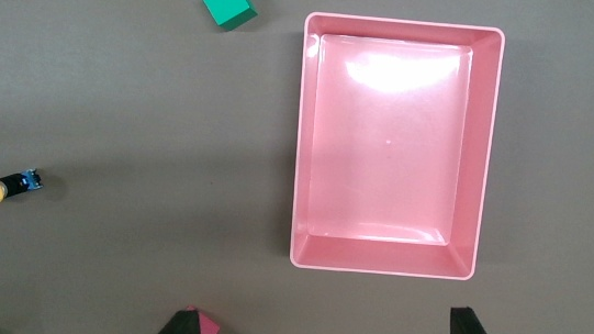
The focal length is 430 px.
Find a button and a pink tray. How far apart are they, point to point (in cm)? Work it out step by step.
Button: pixel (14, 184), depth: about 60.4 cm
Pink tray: pixel (385, 146), depth: about 63.5 cm
Gap across the image: about 53.8 cm
Depth gap = 63.5 - 60.4 = 3.1 cm
Total distance = sqrt(gap across the image^2 + depth gap^2) = sqrt(53.8^2 + 3.1^2) = 53.9 cm
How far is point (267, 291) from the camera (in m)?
0.674
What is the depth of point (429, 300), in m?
0.675
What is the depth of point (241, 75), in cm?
62.0
